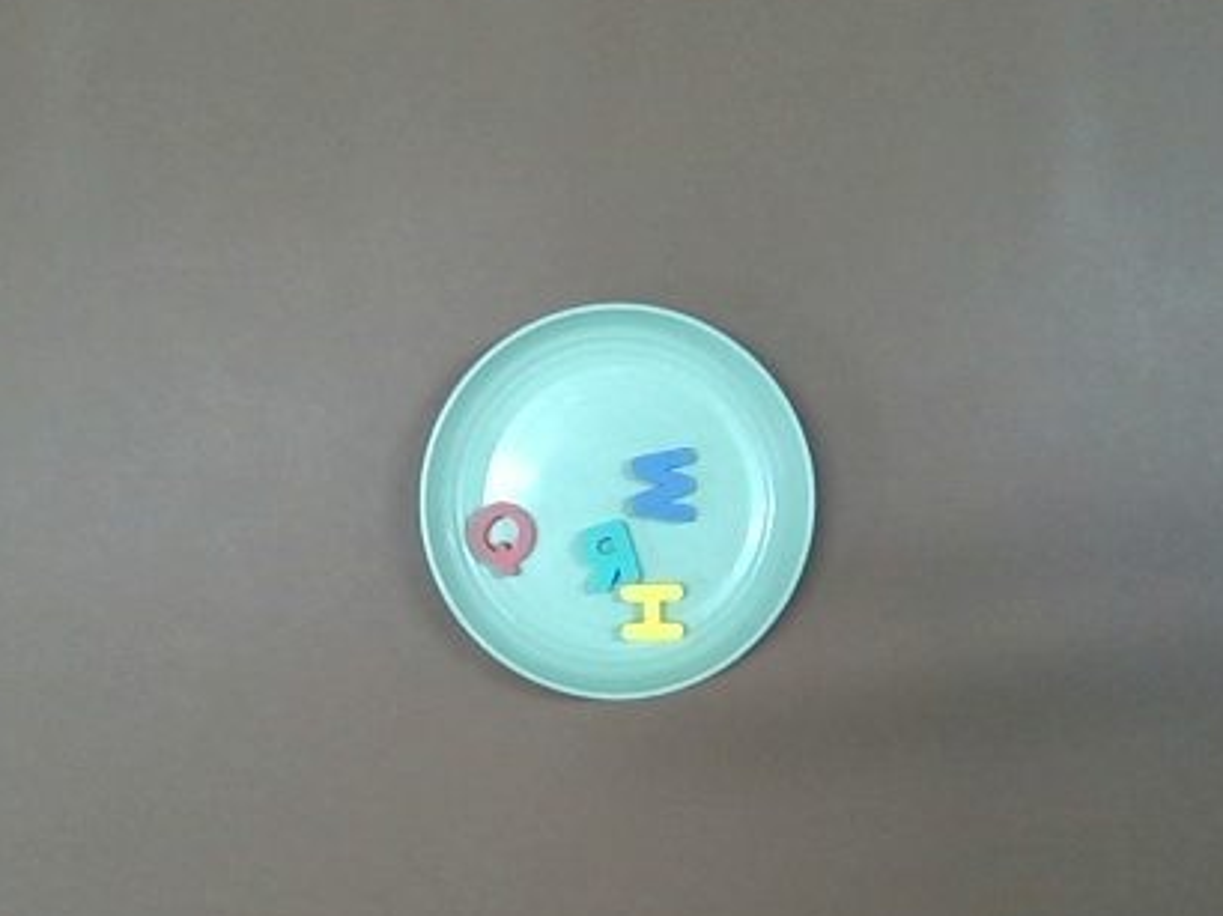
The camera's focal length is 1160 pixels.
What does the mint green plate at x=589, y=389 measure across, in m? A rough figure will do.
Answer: 0.20 m
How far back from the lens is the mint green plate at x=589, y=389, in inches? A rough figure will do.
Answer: 24 in
